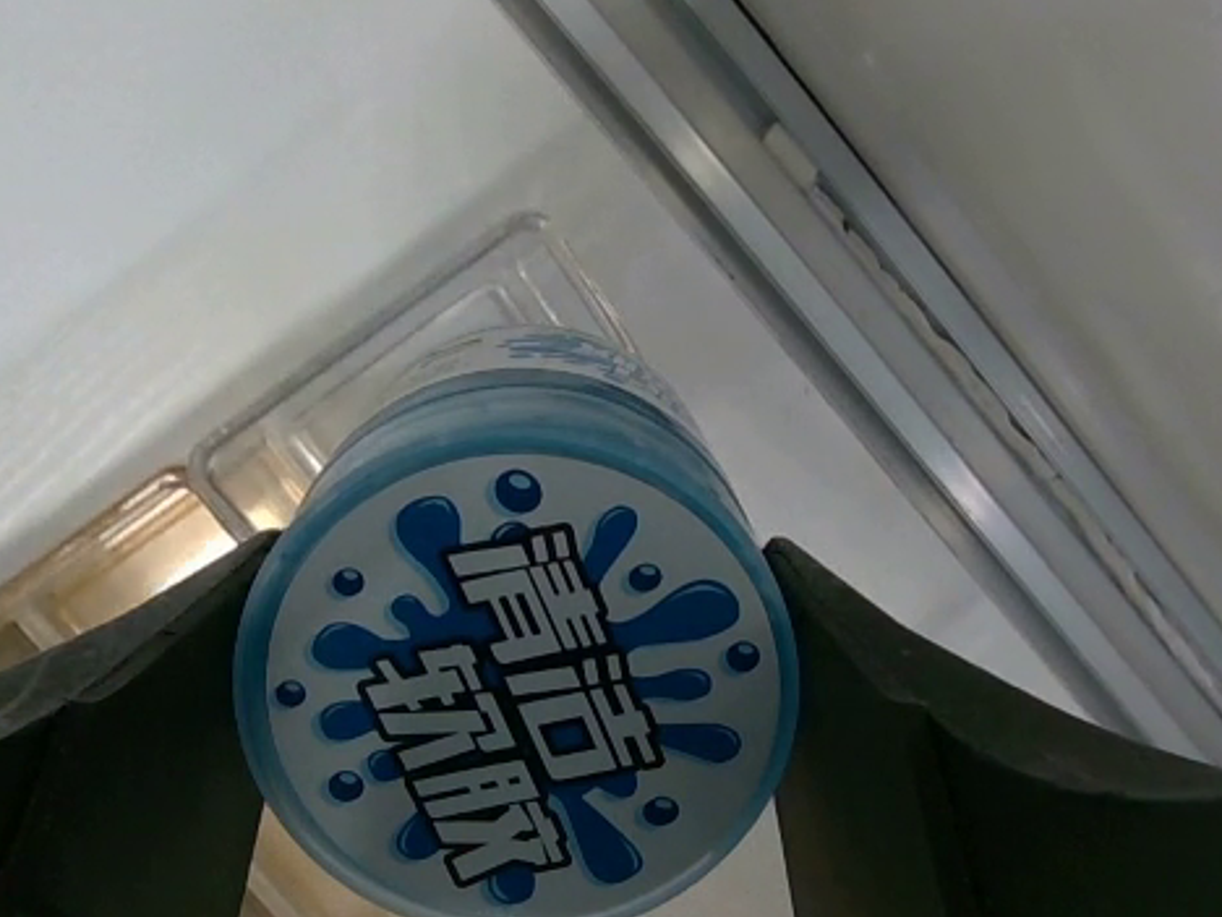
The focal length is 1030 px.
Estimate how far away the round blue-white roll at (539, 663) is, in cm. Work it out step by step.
Actual span ~ 6.5 cm
Endpoints: (322, 475), (740, 837)
Span in pixels = sqrt((740 - 322)**2 + (837 - 475)**2) = 553 px
Depth = focal length * actual span / span in pixels = 1030 * 6.5 / 553 = 12.1 cm
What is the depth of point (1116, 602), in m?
0.33
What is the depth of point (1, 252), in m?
0.24
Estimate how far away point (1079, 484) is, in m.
0.33
